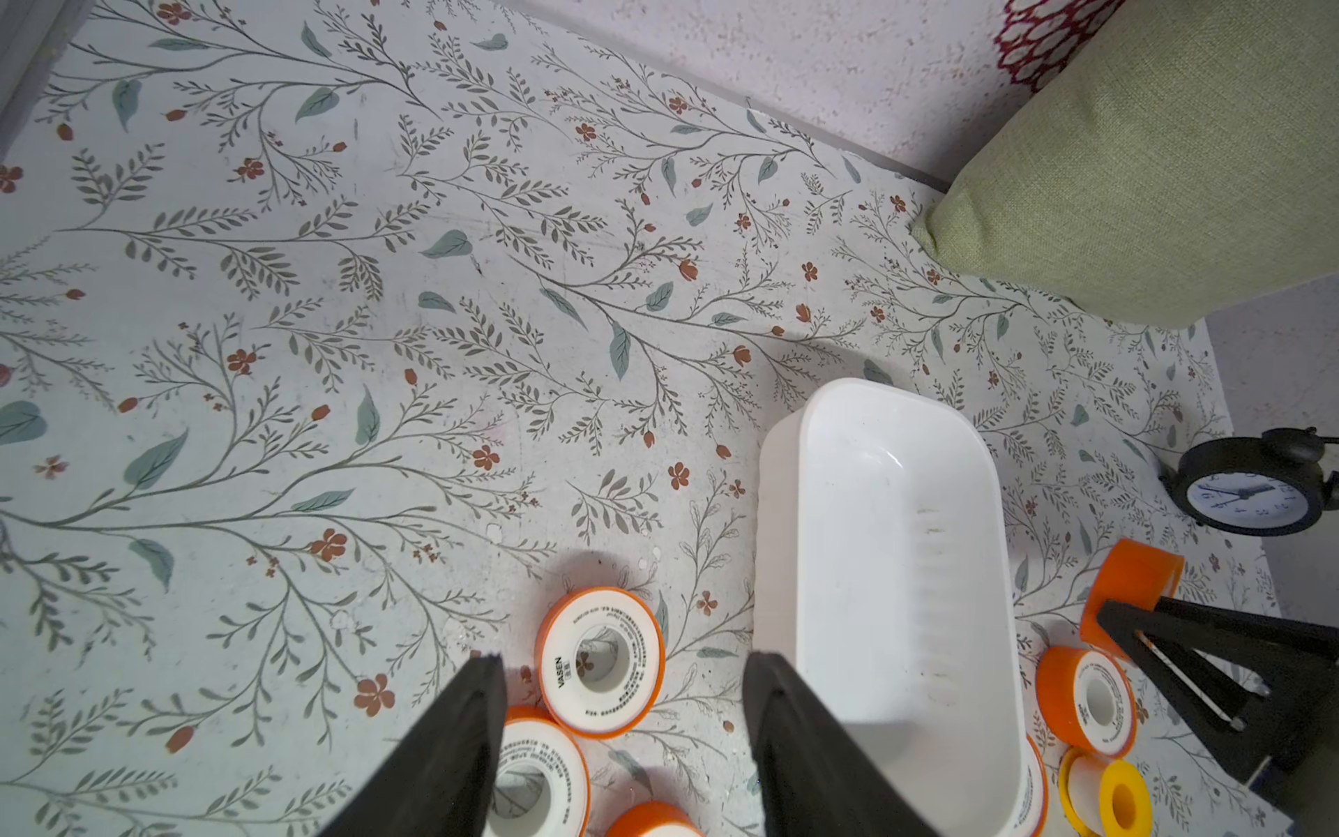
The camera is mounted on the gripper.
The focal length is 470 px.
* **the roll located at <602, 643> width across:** 7 centimetres.
